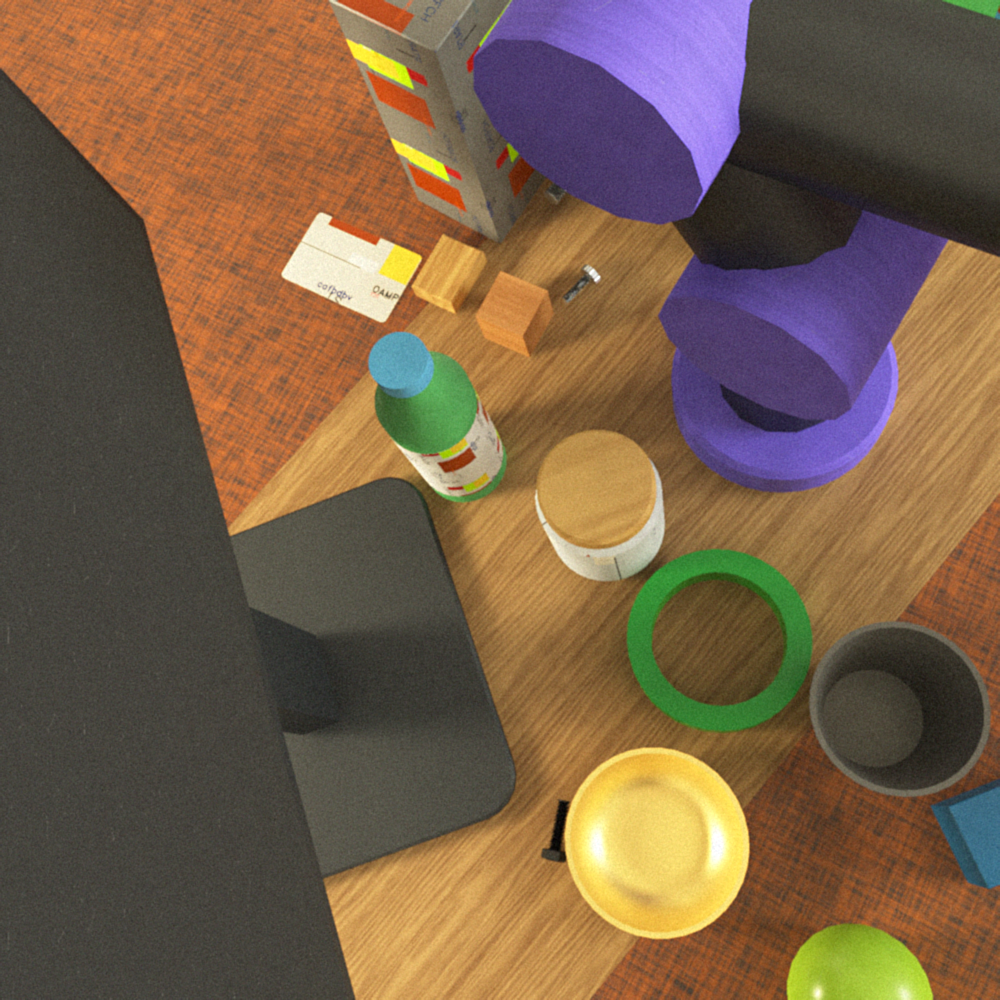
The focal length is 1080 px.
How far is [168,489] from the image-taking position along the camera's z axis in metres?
0.48

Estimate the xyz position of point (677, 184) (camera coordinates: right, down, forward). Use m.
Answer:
(0.065, -0.115, 0.393)

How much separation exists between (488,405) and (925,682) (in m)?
0.31

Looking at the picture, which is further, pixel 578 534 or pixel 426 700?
pixel 426 700

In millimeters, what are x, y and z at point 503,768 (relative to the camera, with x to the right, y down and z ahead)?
(2, 156, 626)

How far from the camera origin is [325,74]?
0.79 metres

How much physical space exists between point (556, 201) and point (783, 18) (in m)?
0.35

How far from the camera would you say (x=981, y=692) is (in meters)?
0.53

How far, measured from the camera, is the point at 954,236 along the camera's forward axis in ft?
1.33

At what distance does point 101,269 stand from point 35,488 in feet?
0.58

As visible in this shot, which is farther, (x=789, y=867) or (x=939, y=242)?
(x=789, y=867)

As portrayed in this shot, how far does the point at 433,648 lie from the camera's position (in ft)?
2.14

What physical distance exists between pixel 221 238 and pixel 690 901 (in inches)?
21.03

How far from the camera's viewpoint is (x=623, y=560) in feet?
1.97

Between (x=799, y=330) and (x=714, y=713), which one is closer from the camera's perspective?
(x=799, y=330)

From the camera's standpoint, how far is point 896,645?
567 millimetres

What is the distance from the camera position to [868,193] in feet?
1.30
